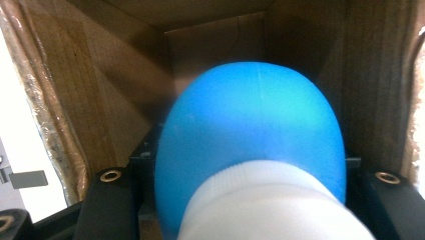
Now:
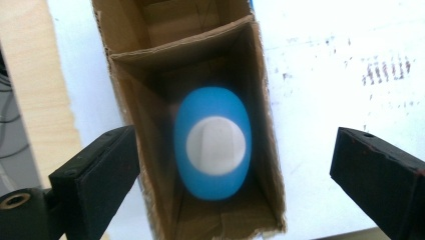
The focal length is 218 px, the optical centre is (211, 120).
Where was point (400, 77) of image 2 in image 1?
out of view
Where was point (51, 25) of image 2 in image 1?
out of view
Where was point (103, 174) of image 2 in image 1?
on the gripper
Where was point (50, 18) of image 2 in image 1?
out of view
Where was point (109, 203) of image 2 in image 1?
on the gripper
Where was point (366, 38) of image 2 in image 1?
out of view
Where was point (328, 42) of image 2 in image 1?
out of view
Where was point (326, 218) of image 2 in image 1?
out of view
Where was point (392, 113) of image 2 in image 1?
out of view
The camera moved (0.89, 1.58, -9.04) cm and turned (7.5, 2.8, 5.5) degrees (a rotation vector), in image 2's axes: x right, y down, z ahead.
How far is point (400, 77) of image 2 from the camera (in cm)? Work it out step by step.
In image 1: out of view, so can't triangulate
Depth by eye ≈ 31.4 cm
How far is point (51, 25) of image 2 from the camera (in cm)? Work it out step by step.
In image 1: out of view, so can't triangulate
Depth by eye ≈ 30.5 cm
